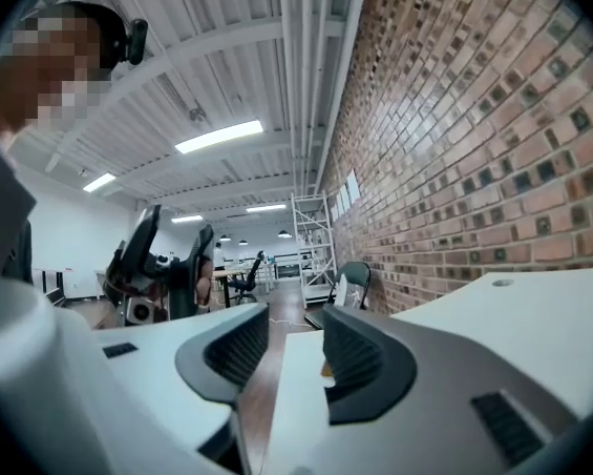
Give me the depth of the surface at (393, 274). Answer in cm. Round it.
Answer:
It's 94 centimetres away.
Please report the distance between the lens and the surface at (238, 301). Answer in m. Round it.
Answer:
3.08 metres.
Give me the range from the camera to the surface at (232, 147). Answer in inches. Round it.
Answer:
That's 91 inches.
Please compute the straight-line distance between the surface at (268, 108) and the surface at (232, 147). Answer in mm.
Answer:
Straight line: 900 millimetres.
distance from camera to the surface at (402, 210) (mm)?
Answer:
The depth is 766 millimetres.
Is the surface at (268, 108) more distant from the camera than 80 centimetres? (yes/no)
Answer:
Yes
